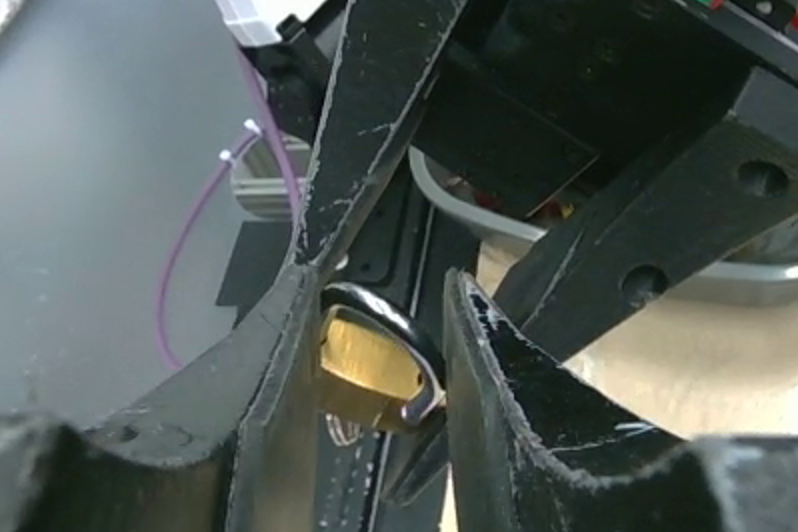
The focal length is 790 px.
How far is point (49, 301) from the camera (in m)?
0.558
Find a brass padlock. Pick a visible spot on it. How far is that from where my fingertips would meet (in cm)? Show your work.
Where the fingertips would meet: pixel (386, 285), depth ≈ 14.9 cm
Brass padlock: pixel (381, 377), depth ≈ 16.6 cm
Forward = object depth - fingertip depth = 16.6 - 14.9 = 1.7 cm
Right of the fingertips ≈ -0.1 cm
Down from the fingertips ≈ 2.1 cm
Total distance = sqrt(forward^2 + right^2 + down^2) = sqrt(1.7^2 + (-0.1)^2 + 2.1^2) = 2.7 cm
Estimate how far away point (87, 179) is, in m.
0.625
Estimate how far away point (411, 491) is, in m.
0.174
